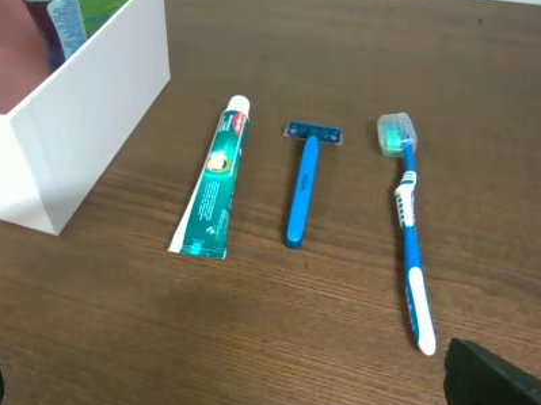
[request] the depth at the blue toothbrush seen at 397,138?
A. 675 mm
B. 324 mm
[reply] B
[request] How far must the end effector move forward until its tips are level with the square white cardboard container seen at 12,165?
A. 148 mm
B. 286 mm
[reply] A
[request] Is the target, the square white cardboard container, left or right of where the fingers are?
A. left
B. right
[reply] A
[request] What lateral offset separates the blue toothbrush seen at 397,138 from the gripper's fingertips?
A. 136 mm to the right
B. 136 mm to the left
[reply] A
